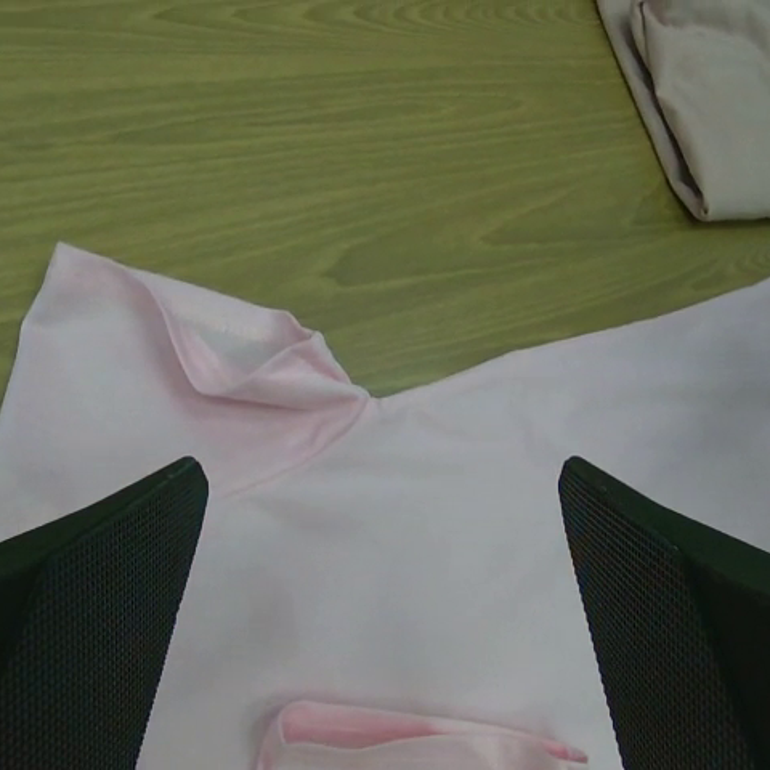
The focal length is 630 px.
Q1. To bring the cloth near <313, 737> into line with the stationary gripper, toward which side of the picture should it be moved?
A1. right

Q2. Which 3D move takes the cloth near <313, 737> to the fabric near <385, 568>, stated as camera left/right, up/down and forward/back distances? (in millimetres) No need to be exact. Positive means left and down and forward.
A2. -30, -63, +34

